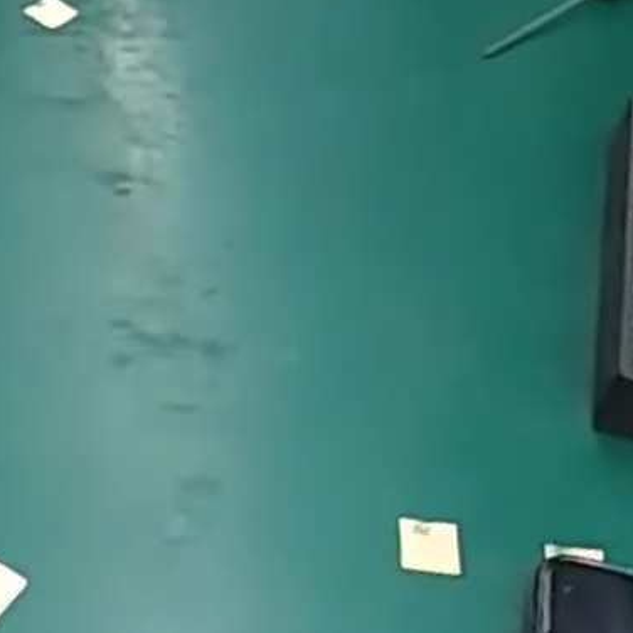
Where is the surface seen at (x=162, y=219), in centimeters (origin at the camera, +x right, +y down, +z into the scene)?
(-5.0, -3.2, 42.7)

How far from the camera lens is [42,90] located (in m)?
0.459

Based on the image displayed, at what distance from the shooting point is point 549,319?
0.411 meters

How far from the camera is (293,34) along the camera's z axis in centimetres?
49.7

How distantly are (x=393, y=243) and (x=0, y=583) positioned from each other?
173 mm

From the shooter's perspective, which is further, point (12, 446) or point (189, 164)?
point (189, 164)

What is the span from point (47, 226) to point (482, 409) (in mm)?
147

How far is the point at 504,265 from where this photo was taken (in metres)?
0.423

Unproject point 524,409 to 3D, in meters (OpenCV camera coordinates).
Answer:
(0.060, 0.027, 0.393)

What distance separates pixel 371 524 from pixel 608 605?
0.062 meters

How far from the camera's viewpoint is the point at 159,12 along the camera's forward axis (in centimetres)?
49.2

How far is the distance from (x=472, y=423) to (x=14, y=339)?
0.135m

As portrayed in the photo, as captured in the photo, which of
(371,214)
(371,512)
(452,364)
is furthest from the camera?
(371,214)

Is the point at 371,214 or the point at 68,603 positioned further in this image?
the point at 371,214

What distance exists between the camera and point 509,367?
1.311 ft

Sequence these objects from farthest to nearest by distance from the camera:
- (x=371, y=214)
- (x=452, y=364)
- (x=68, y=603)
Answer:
(x=371, y=214), (x=452, y=364), (x=68, y=603)

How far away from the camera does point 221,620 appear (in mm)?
330

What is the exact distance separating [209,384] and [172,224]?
0.068 m

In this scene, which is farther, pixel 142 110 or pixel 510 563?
pixel 142 110

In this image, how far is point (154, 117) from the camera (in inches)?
17.97

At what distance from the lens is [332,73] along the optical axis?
48.8 centimetres

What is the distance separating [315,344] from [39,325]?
3.25 inches

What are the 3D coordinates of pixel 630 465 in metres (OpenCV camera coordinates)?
(0.089, 0.042, 0.391)
